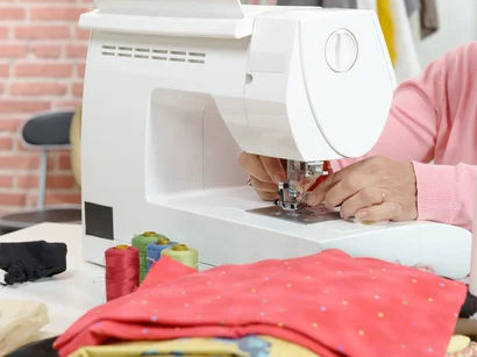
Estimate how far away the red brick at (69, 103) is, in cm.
358.2
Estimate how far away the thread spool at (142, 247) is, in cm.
143.8
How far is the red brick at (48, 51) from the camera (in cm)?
355.9
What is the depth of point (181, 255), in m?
1.314
